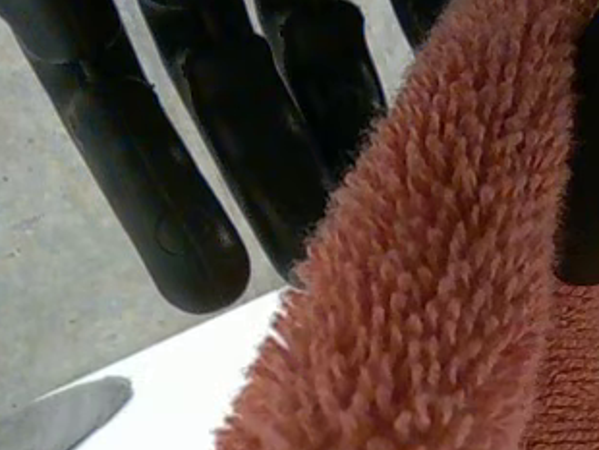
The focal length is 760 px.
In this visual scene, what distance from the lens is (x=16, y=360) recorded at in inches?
26.61

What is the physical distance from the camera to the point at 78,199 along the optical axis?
2.242 feet

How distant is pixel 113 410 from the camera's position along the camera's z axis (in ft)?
1.886

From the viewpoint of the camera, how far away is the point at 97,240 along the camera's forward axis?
27.22 inches

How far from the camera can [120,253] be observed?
699mm

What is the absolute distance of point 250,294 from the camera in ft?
2.438

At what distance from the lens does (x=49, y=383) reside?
0.686 m

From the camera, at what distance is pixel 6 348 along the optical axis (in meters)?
0.673

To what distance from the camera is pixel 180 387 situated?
0.583 metres
